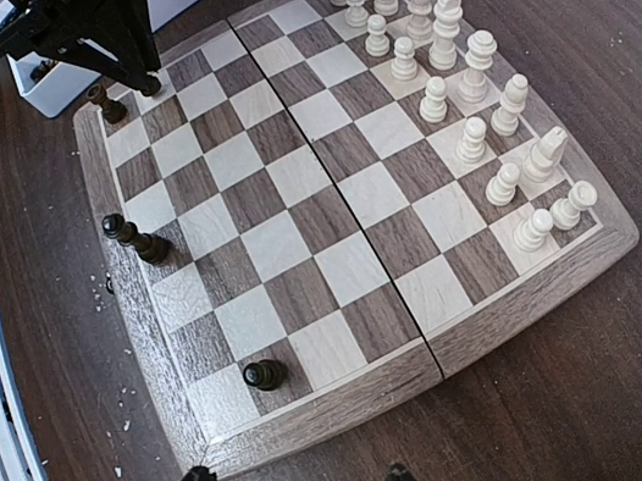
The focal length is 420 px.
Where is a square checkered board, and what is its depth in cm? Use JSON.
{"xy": [272, 272], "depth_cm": 21.4}
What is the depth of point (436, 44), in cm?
21.5
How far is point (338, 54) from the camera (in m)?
0.246
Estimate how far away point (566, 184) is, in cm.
19.3
